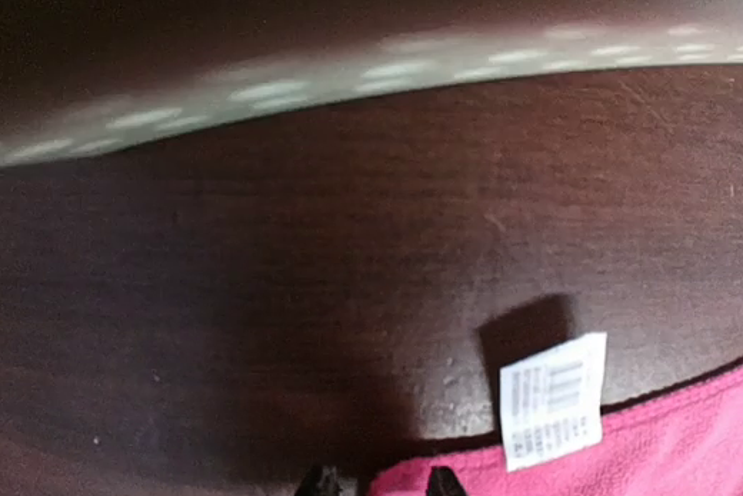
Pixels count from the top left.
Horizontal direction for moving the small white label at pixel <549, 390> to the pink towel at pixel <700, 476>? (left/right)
right
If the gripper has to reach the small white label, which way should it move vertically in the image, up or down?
up
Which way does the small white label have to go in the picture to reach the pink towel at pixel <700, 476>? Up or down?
down
